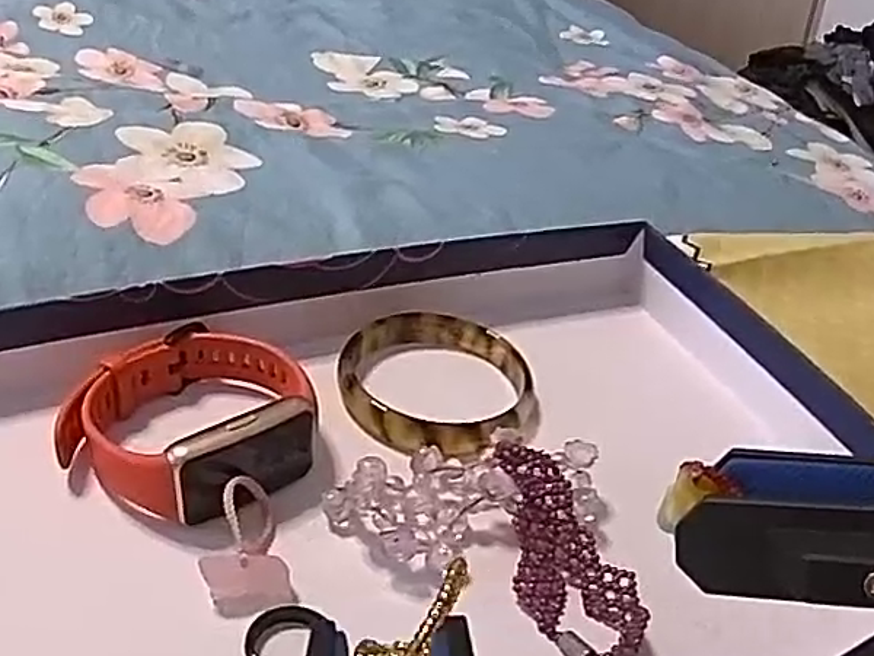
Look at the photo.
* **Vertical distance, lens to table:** 17.9 cm
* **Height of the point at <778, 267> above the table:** 0.0 cm
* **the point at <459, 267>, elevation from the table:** 1.7 cm
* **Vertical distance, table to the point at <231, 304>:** 1.7 cm
